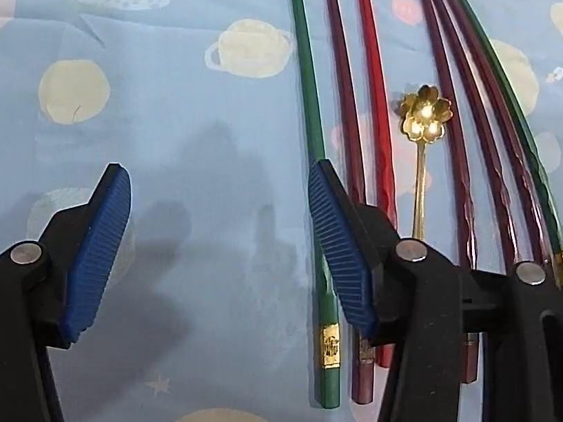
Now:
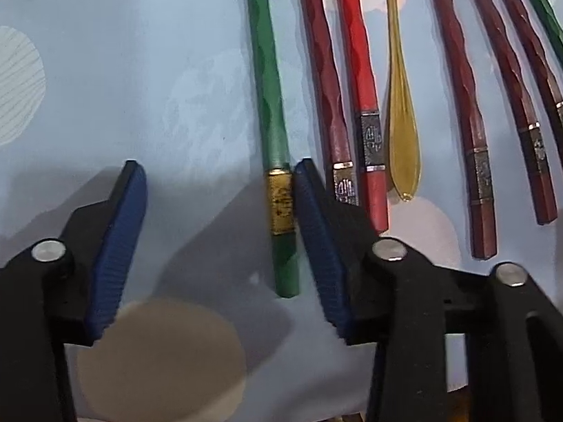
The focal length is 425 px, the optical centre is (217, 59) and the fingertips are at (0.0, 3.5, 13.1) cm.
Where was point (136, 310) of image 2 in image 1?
[200, 416]
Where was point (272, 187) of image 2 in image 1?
[322, 335]
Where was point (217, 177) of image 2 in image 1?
[273, 326]
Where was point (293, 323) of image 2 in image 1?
out of view
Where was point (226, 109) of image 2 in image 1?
[283, 275]
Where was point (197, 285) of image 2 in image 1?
[248, 400]
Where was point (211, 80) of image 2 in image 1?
[272, 253]
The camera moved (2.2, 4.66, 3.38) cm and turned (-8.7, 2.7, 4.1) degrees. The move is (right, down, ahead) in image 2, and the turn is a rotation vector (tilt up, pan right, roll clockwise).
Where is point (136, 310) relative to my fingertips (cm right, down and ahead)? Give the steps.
Same point in image 1: (200, 416)
Lens distortion: too large to triangulate
Estimated depth ≈ 11.1 cm
Right of the camera ≈ -2.5 cm
Down from the camera ≈ 7.6 cm
Offset = (right, down, depth) − fingertips = (-2.5, 7.6, 11.1) − (0.0, 3.5, 13.1) = (-2.5, 4.1, -2.0) cm
If I closed now, would that point be between the fingertips? no
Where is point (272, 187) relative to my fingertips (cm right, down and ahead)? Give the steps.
Same point in image 1: (322, 335)
Lens distortion: too large to triangulate
Estimated depth ≈ 12.5 cm
Right of the camera ≈ 1.7 cm
Down from the camera ≈ 3.9 cm
Offset = (right, down, depth) − fingertips = (1.7, 3.9, 12.5) − (0.0, 3.5, 13.1) = (1.7, 0.4, -0.6) cm
If I closed now, would that point be between the fingertips? yes
